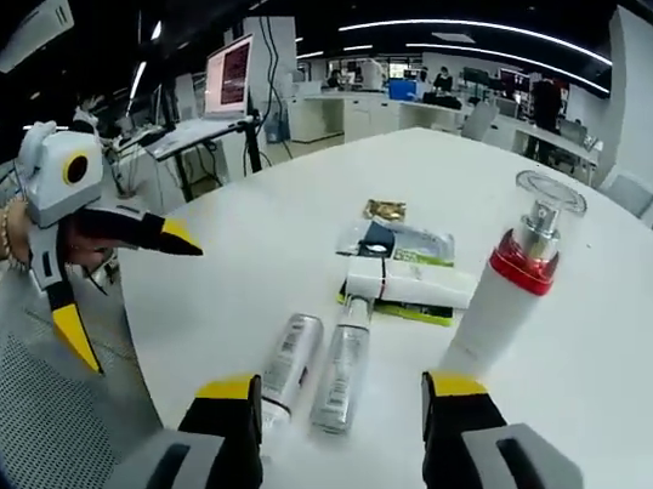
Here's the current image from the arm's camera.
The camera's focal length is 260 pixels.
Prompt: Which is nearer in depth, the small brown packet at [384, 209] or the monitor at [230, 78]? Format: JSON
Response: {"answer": "small brown packet"}

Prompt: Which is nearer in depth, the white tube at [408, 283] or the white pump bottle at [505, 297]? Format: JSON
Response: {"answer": "white pump bottle"}

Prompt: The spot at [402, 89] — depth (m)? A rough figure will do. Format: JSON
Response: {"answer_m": 2.35}

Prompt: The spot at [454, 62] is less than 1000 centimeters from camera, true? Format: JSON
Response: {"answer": true}

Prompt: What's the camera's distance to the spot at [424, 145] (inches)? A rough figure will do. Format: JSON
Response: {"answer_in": 30}

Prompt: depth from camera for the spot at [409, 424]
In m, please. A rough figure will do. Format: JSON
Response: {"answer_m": 0.15}

